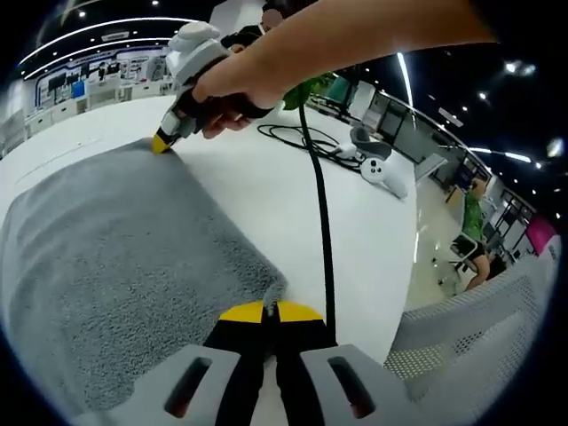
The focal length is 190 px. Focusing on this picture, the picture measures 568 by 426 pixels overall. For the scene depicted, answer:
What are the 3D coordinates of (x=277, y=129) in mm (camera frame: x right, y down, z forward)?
(-1, -266, 532)

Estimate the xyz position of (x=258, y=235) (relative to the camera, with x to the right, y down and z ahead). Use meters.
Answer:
(-0.019, 0.019, 0.188)

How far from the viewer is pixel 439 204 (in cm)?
337.7

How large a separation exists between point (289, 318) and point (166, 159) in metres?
0.242

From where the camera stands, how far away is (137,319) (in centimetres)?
8.5

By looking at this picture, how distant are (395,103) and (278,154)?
626.8cm

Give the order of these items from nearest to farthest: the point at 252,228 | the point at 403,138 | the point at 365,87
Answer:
1. the point at 252,228
2. the point at 365,87
3. the point at 403,138

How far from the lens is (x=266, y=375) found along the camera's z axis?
3.57 inches

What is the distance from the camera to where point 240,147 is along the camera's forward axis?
0.344m

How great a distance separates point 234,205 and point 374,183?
33.8 cm

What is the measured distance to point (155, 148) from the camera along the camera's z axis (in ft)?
0.704

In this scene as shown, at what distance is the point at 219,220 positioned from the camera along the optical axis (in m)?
0.167

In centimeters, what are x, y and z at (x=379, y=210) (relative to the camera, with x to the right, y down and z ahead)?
(18.7, -1.1, 31.2)

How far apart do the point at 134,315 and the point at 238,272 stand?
0.086 meters

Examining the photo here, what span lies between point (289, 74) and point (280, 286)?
160 mm

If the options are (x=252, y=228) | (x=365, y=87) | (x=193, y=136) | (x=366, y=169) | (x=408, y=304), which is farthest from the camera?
(x=365, y=87)

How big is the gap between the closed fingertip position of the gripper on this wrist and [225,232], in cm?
6.6

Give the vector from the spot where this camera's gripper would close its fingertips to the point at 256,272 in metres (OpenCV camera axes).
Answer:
(-0.013, -0.008, 0.015)

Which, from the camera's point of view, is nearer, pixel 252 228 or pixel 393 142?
pixel 252 228

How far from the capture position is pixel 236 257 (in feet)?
0.475

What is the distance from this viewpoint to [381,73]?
137.27 inches

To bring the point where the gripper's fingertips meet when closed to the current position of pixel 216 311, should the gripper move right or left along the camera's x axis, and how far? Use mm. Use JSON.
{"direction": "left", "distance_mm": 39}

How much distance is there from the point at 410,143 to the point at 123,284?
6605 mm

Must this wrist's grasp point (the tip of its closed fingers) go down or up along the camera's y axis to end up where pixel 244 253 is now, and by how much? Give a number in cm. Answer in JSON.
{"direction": "up", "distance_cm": 2.1}

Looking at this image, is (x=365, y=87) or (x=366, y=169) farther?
(x=365, y=87)

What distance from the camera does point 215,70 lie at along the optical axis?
0.415 ft

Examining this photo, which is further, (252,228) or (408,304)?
(408,304)
